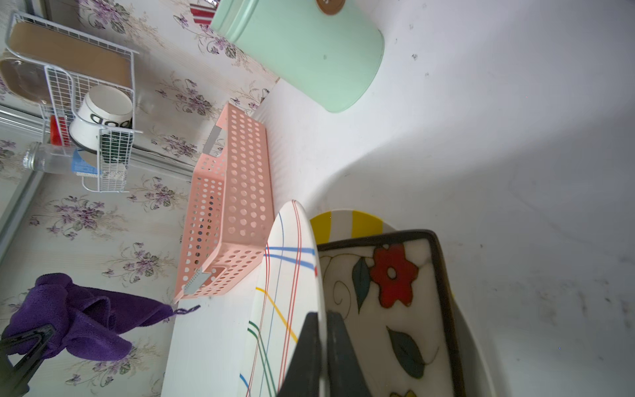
[request] What's the camera-distance offset of the yellow striped plate seen at 364,220 beyond the square flower dish seen at 396,291? No need to be exact.
[reply] about 0.05 meters
[request] How far is the square flower dish seen at 396,291 located from the yellow striped plate seen at 364,220? No need to be exact.
[reply] about 0.07 meters
[request] Depth to the spot at pixel 400,190, please. No need to be exact.
[reply] about 0.19 meters
[request] How far is the spot at pixel 133,216 from me, looking through this camera? No need to be exact.
[reply] about 0.72 meters
[request] Estimate depth: the spot at pixel 496,264. No need to be exact.
[reply] about 0.13 meters
